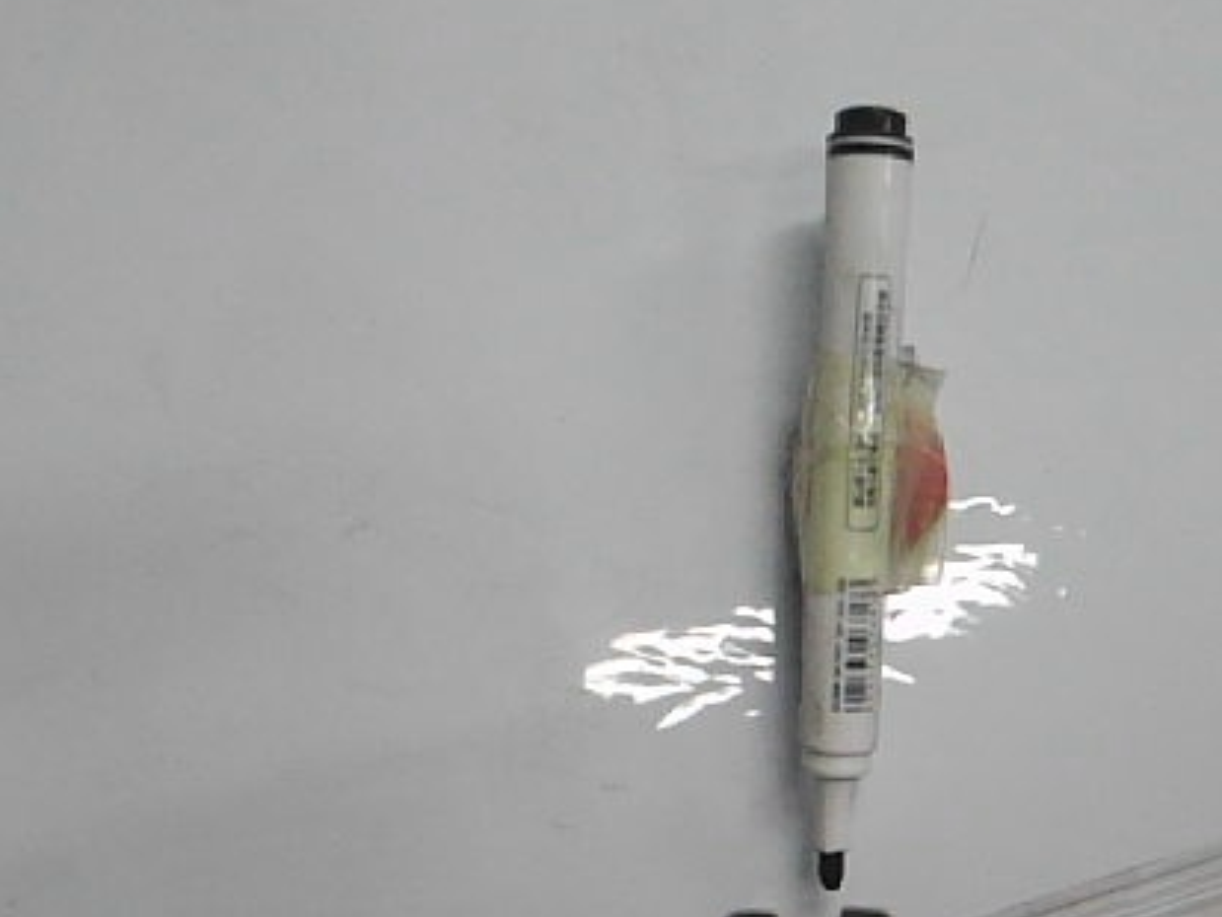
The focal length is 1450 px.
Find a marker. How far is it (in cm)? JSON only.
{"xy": [871, 152], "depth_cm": 24.2}
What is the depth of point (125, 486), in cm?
25.3
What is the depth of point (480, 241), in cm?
26.4
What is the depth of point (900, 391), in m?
0.26
